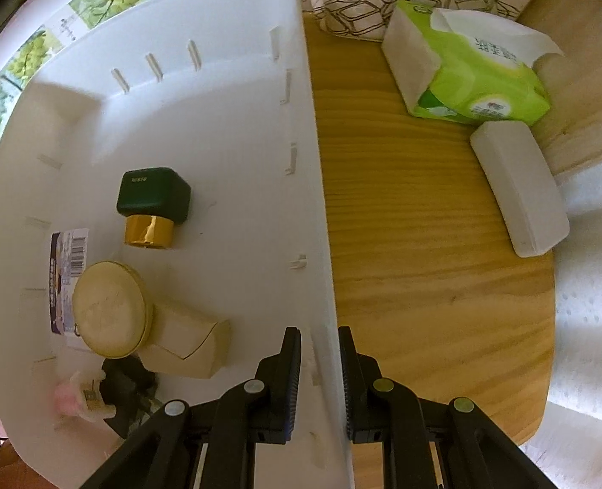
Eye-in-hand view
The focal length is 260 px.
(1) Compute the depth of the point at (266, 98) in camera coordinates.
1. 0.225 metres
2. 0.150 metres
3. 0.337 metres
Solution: 2
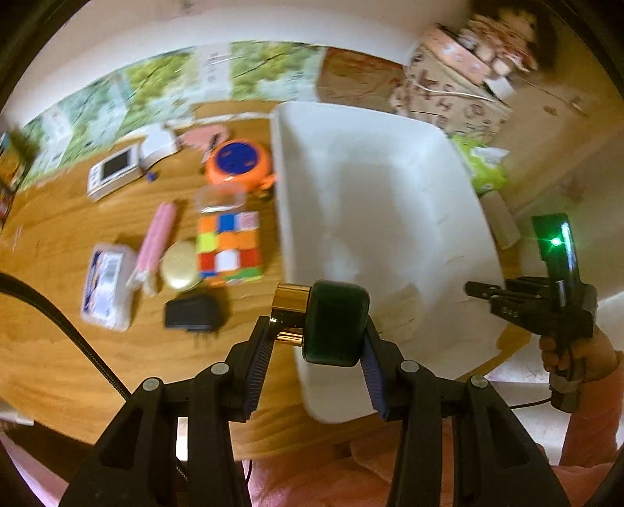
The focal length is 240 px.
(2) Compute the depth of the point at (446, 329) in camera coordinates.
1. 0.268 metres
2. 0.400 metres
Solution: 1
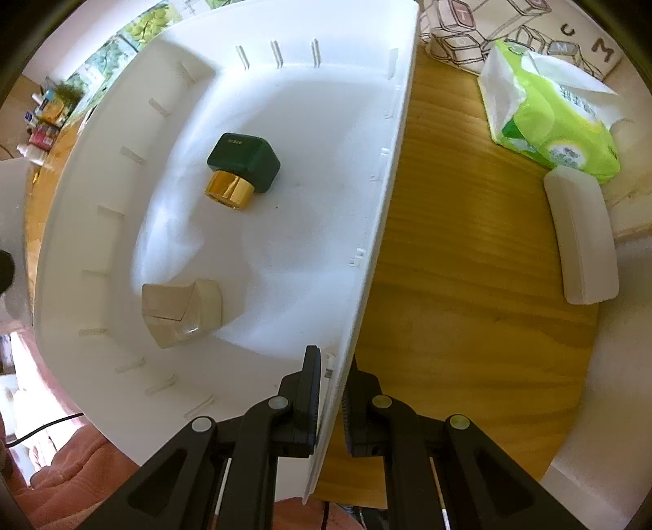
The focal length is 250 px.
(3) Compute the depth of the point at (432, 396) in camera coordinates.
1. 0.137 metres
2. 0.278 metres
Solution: 1
